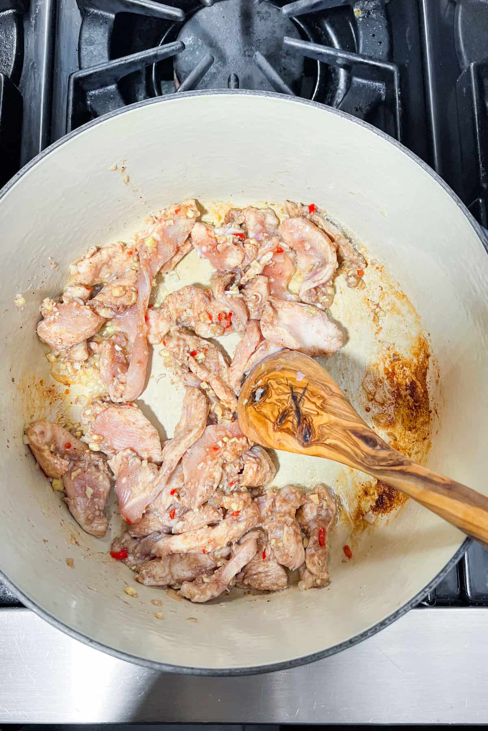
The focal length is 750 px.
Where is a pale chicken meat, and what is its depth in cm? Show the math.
Pixel: (181, 441)
Opposite edges: (149, 501), (200, 391)
Span in the image = sqrt((200 - 149)^2 + (501 - 391)^2) = 121 px
Physical span ≈ 6.4 cm
Distance = focal length * physical span / span in the image = 750 * 6.4 / 121 = 39.7 cm
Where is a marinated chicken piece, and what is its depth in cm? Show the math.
Pixel: (136, 333)
Opposite edges: (131, 400), (143, 250)
Span in the image = sqrt((143 - 131)^2 + (400 - 250)^2) = 150 px
Physical span ≈ 8.2 cm
Distance = focal length * physical span / span in the image = 750 * 8.2 / 150 = 41.0 cm
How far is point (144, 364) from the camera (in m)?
0.407
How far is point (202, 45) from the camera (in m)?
0.396
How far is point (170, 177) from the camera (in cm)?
39.9
